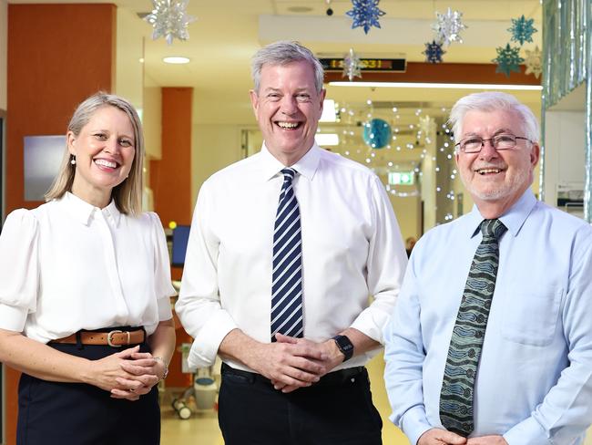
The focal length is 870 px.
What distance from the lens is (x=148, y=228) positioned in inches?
102

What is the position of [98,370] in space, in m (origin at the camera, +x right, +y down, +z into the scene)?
(-0.51, 0.38, 2.27)

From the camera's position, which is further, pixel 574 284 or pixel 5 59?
pixel 5 59

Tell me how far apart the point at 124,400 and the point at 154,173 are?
30.2 feet

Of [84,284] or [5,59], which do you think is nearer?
[84,284]

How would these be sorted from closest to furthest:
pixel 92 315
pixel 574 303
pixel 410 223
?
pixel 574 303, pixel 92 315, pixel 410 223

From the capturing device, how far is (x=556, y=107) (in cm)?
597

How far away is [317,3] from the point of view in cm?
720

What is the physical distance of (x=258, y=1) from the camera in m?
7.09

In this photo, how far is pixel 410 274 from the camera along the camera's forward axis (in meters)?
2.24

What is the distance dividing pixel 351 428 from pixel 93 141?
1.07 m

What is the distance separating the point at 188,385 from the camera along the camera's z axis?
8242 mm

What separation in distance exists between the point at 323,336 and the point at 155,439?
570mm

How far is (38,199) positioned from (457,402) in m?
4.98

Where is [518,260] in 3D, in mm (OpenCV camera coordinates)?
(521, 88, 2045)

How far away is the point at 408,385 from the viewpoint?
2176 mm

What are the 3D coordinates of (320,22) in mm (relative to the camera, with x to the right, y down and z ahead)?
(212, -1758, 7684)

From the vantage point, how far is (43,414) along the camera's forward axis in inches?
91.4

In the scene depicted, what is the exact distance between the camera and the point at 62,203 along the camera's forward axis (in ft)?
8.04

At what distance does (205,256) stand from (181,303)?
158mm

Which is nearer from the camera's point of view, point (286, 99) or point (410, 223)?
point (286, 99)

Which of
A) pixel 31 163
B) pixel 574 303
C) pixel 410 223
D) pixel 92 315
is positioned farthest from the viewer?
pixel 410 223

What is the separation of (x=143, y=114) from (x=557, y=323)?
8210mm
